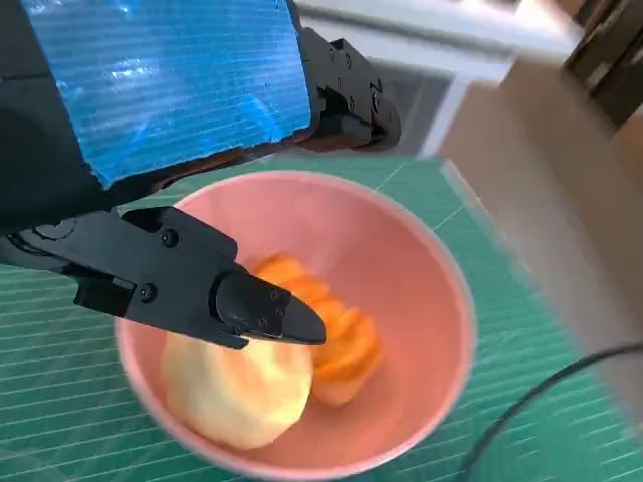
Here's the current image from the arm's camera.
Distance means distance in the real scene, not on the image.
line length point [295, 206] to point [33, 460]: 0.225 m
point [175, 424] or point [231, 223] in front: Point [175, 424]
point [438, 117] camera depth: 1.234 m
